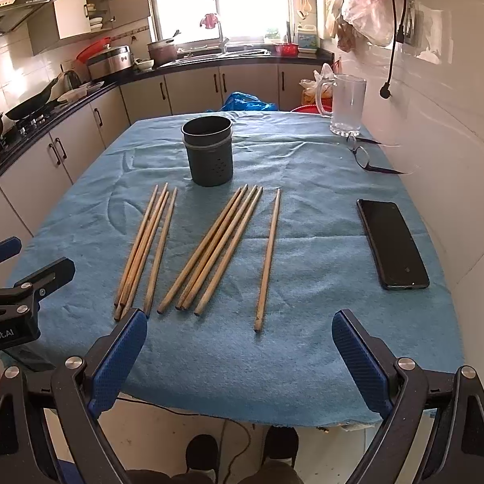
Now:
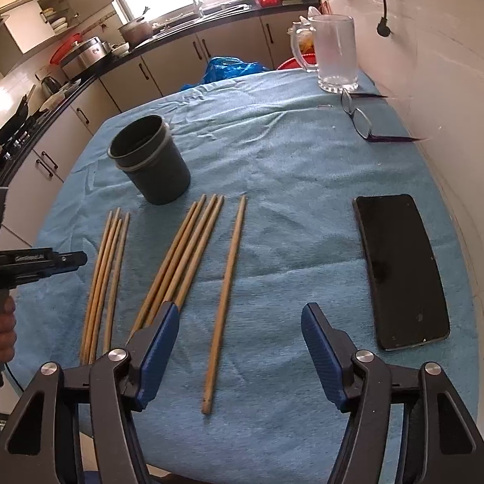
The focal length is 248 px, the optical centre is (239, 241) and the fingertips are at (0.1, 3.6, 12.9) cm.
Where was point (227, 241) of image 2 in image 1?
[267, 215]
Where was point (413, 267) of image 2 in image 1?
[399, 242]
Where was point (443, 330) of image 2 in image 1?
[424, 281]
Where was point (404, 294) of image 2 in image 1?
[395, 255]
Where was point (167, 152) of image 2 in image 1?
[227, 146]
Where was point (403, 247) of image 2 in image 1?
[391, 230]
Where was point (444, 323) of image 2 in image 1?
[425, 276]
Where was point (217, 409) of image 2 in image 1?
[266, 330]
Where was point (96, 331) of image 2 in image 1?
[140, 271]
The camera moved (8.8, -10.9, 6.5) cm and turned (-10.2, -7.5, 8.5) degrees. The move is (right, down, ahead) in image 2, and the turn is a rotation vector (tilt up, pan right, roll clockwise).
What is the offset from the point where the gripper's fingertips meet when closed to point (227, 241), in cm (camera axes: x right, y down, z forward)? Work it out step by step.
In image 1: (267, 215)
Lens distortion: small
Without the rotation = (267, 215) rotated by (10.2, 7.5, -8.5) degrees = (294, 161)
Disparity in y = 161 - 241 = -80 px
Pixels from centre = 161 - 241 = -80 px
Depth = (focal length * move down - pixels from centre * move ahead) / disparity = (248 * (-10.9) - (-80) * 6.5) / (-80) = (-2703.2 - (-520)) / (-80) = -2183.2 / (-80) = 27.3 cm
Right of the camera = (x - centre x) * depth / focal length = (227 - 239) * 27.3 / 248 = -1.3 cm
Down from the camera = (y - centre y) * depth / focal length = (241 - 241) * 27.3 / 248 = 0.0 cm
Offset = (right, down, depth) - fingertips = (-1.3, 0.0, 27.3) - (0.1, 3.6, 12.9) = (-1.4, -3.6, 14.4) cm
Between the fingers? no
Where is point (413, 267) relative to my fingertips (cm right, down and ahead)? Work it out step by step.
In image 1: (399, 242)
Lens distortion: too large to triangulate
Estimated depth: about 19.1 cm
Right of the camera: about 16.4 cm
Down from the camera: about 2.4 cm
Offset = (right, down, depth) - fingertips = (16.4, 2.4, 19.1) - (0.1, 3.6, 12.9) = (16.3, -1.2, 6.2) cm
Between the fingers? no
